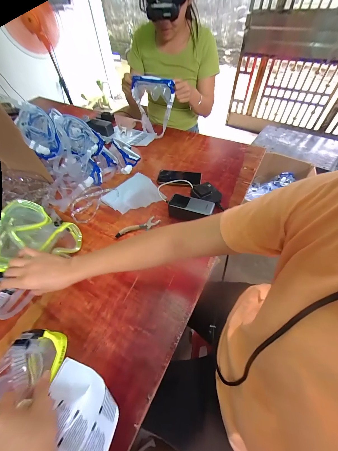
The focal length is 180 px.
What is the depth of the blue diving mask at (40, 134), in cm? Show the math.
Opposite edges: (22, 102), (54, 158)
Physical size ≈ 20.3 cm
Apparent size = √((54 - 22)² + (158 - 102)²) = 64 px
Depth = focal length · physical size / apparent size = 180 · 20.3 / 64 = 57.1 cm
